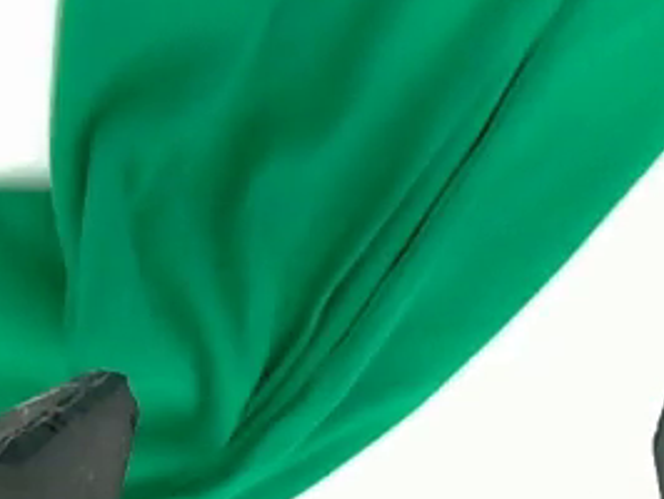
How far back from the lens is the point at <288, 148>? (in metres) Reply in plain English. The point at <288, 148> has a depth from the camera of 0.297 m.
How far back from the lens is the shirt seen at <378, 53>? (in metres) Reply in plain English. The shirt seen at <378, 53> has a depth from the camera of 0.290 m.
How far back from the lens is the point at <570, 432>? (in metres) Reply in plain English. The point at <570, 432> has a depth from the camera of 0.407 m.
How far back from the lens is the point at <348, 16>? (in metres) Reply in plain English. The point at <348, 16> has a depth from the camera of 0.282 m.
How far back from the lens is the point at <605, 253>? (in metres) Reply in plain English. The point at <605, 253> has a depth from the camera of 0.366 m.
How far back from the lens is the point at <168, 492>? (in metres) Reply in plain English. The point at <168, 492> has a depth from the camera of 0.346 m.
